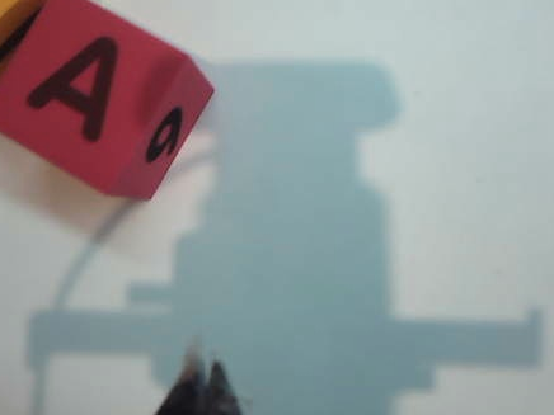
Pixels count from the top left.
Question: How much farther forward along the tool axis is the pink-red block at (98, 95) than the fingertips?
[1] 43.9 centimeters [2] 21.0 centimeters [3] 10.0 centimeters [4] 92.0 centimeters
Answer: 3

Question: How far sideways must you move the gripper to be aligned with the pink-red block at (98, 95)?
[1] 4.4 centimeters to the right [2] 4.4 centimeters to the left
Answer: 2

